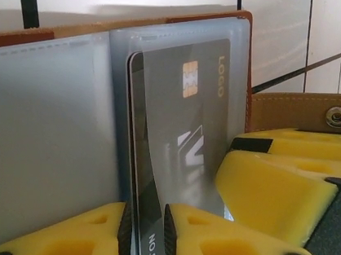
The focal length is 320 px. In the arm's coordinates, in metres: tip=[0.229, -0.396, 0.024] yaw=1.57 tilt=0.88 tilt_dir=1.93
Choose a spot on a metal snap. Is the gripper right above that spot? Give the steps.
Metal snap: at (338, 117)
Where the gripper would land: (143, 216)
Gap right in the image ≈ 0.101 m
Gap up in the image ≈ 0.016 m
Image right, in the arm's axes = (cos(yaw), sin(yaw)) = (cos(1.57), sin(1.57)) = (0.001, 1.000)
Image up, in the arm's axes = (-sin(yaw), cos(yaw)) = (-1.000, 0.001)
Move = gap right * image right + gap up * image up = 0.101 * (0.001, 1.000) + 0.016 * (-1.000, 0.001) = (-0.016, 0.101) m
New position = tip + move = (0.229, -0.396) + (-0.016, 0.101) = (0.213, -0.295) m
Distance to move = sqrt((-0.016)^2 + 0.101^2) = 0.102 m
Lined up (within 0.02 m)? 0.102 >= 0.02, so no
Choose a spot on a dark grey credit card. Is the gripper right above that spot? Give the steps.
Dark grey credit card: at (181, 115)
Where the gripper would land: (143, 216)
Gap right in the image ≈ 0.018 m
Gap up in the image ≈ 0.027 m
Image right, in the arm's axes = (cos(yaw), sin(yaw)) = (cos(1.57), sin(1.57)) = (0.001, 1.000)
Image up, in the arm's axes = (-sin(yaw), cos(yaw)) = (-1.000, 0.001)
Move = gap right * image right + gap up * image up = 0.018 * (0.001, 1.000) + 0.027 * (-1.000, 0.001) = (-0.027, 0.018) m
New position = tip + move = (0.229, -0.396) + (-0.027, 0.018) = (0.202, -0.378) m
Distance to move = sqrt((-0.027)^2 + 0.018^2) = 0.032 m
Lined up (within 0.02 m)? 0.032 >= 0.02, so no
